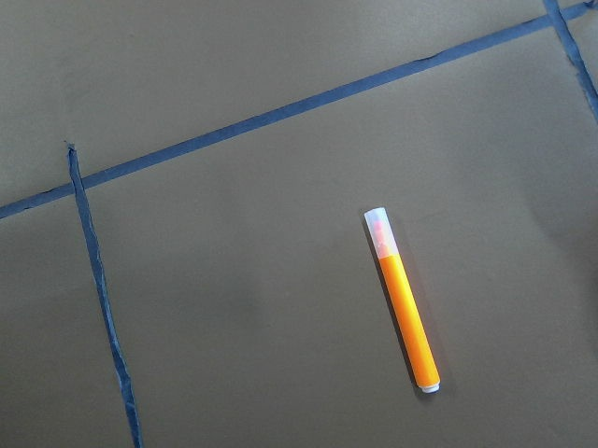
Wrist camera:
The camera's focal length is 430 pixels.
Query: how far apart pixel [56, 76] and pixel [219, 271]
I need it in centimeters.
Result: 22.6 cm
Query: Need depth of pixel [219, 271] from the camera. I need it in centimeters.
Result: 33.8 cm
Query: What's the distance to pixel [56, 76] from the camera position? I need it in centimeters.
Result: 37.7 cm
